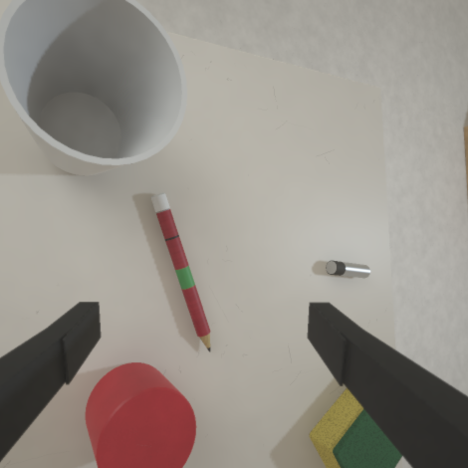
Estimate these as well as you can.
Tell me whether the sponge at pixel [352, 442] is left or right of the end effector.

Should be right.

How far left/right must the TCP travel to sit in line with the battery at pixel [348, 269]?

Best guess: 144 millimetres to the right.

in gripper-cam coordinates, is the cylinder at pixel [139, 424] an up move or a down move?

Down, in the image.

